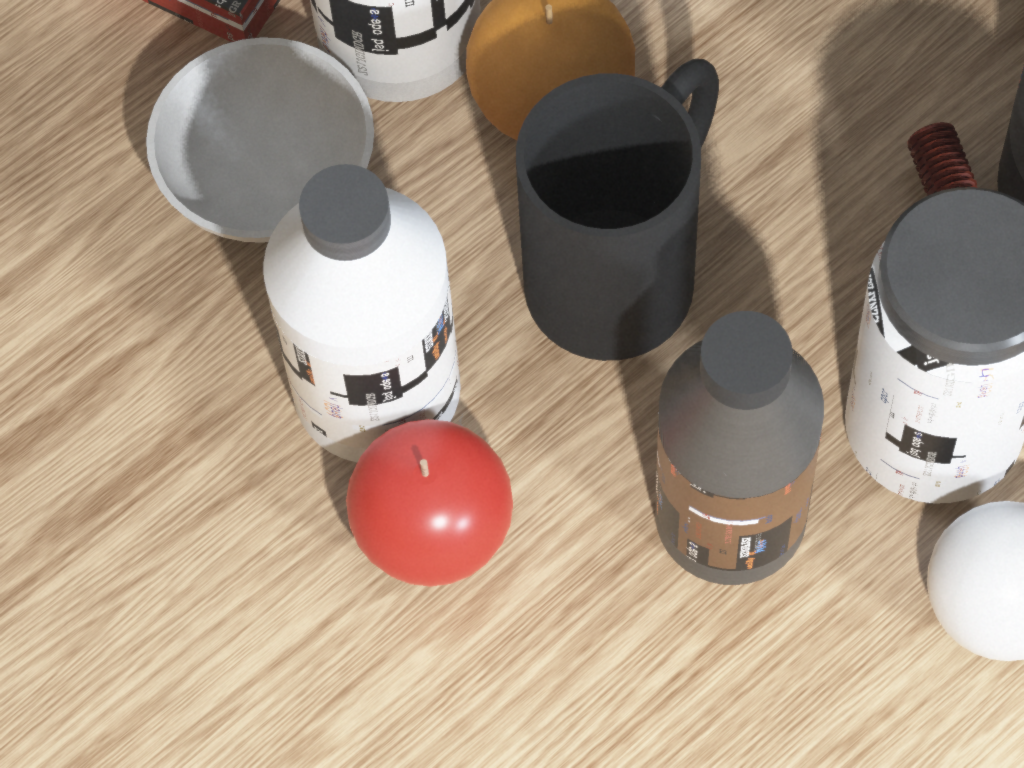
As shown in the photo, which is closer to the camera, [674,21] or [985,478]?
[985,478]

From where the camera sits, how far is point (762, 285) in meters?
1.132

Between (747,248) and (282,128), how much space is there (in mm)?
190

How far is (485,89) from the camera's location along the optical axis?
1123mm

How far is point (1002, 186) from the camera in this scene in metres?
1.134

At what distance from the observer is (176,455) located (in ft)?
3.644

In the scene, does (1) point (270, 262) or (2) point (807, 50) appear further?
(2) point (807, 50)

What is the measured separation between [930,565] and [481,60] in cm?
25.8

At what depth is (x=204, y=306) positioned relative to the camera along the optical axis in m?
1.136

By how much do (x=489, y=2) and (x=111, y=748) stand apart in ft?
1.115

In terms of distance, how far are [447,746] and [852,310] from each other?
0.756ft

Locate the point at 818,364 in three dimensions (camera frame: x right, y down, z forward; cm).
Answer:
(11.6, -0.7, 111.8)

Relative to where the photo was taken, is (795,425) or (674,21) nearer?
(795,425)

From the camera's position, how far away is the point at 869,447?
1.074 meters

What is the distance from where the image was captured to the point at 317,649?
1.077m

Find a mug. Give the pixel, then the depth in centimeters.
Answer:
(613, 181), 112.1 centimeters

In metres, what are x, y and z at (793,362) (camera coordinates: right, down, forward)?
(0.095, -0.007, 0.990)

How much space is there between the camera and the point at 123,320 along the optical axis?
3.723 feet
